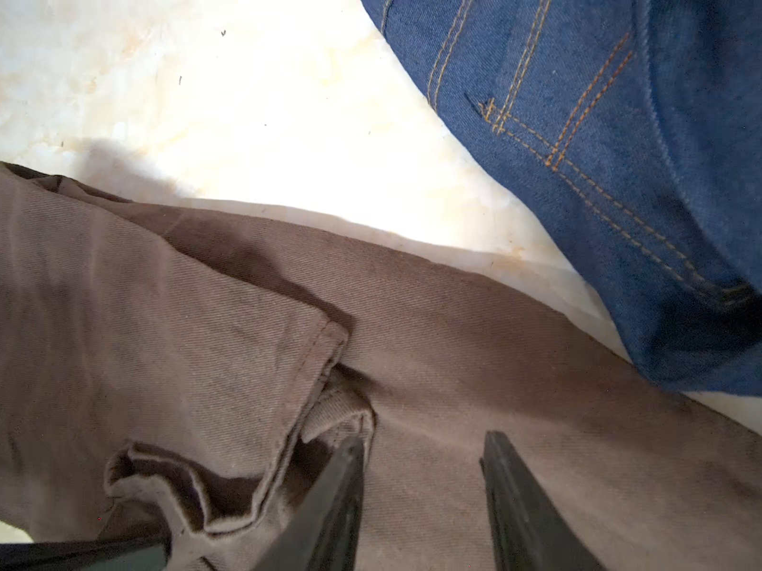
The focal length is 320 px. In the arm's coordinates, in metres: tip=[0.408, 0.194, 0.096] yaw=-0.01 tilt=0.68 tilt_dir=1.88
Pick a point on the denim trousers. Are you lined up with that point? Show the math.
Denim trousers: at (677, 148)
Where the gripper would land if lowered vertically: (450, 418)
Error right in the picture ≈ 0.072 m
Error up in the picture ≈ 0.082 m
Picture right, in the arm's axes = (cos(yaw), sin(yaw)) = (cos(-0.01), sin(-0.01)) = (1.000, -0.010)
Picture up, in the arm's axes = (-sin(yaw), cos(yaw)) = (0.010, 1.000)
Move = error right × picture right + error up × picture up = 0.072 × (1.000, -0.010) + 0.082 × (0.010, 1.000) = (0.073, 0.081) m
New position = tip + move = (0.408, 0.194) + (0.073, 0.081) = (0.481, 0.275) m
Length of the move = √(0.073² + 0.081²) = 0.109 m
Lined up (within 0.02 m)? 0.109 ≥ 0.02, so no
